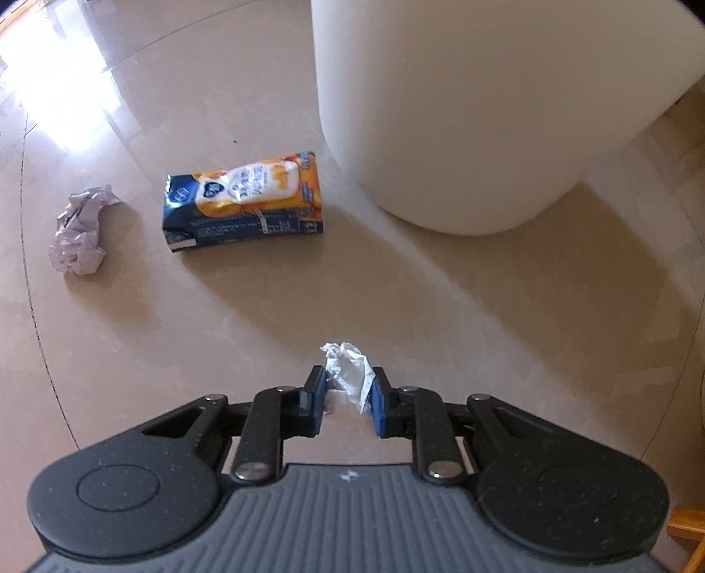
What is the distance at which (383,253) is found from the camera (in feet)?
0.730

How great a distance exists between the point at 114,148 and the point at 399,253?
11.06 inches

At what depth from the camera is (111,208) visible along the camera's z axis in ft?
0.701

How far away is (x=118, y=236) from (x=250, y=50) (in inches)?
9.62

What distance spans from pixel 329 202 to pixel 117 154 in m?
0.211

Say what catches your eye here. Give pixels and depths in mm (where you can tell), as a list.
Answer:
- bin [484,110]
- crumpled tissue [346,375]
- floor [264,329]: 203 mm

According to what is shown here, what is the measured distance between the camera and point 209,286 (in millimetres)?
206

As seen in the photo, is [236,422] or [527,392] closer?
[236,422]

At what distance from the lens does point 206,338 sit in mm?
199

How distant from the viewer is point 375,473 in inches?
2.45

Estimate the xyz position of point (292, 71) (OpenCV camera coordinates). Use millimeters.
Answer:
(-57, -227, 265)

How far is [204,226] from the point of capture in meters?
0.182

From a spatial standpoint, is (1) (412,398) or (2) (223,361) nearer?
(1) (412,398)

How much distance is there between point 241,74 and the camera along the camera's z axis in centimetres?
26.0

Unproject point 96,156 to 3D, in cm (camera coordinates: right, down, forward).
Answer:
(-24.7, -14.0, 22.6)

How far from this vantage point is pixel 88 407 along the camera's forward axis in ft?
0.584

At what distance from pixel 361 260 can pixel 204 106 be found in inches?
8.35

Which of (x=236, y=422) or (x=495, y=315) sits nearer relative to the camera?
(x=236, y=422)
